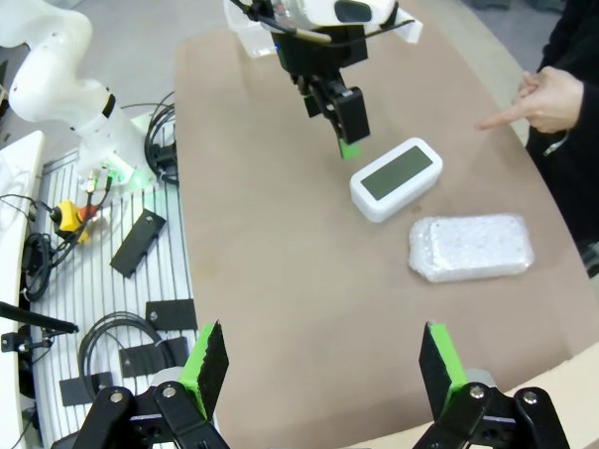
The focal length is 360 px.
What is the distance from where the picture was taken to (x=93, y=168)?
2.403 ft

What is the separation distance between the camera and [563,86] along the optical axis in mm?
348

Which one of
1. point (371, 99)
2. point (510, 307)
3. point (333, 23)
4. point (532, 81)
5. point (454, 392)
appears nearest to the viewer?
point (454, 392)

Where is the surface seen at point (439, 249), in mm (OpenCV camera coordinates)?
(180, 32, 438)

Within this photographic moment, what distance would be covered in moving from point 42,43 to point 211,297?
0.54 m

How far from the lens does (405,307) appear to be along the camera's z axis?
1.530 feet

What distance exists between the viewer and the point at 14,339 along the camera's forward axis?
0.60 meters

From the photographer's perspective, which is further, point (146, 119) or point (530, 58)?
point (530, 58)

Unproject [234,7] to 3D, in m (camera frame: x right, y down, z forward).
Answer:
(-0.140, -0.463, 0.664)

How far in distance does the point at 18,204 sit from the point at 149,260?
0.46 m

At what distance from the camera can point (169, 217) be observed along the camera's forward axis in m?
0.75

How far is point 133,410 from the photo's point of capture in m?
0.09

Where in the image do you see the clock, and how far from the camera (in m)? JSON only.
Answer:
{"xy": [395, 178], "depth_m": 0.496}

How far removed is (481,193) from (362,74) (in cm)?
31.9

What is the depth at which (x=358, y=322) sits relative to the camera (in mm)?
467

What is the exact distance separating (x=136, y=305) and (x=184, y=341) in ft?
0.46

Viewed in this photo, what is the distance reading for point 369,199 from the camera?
488mm

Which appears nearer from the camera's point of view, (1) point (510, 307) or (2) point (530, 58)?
(1) point (510, 307)
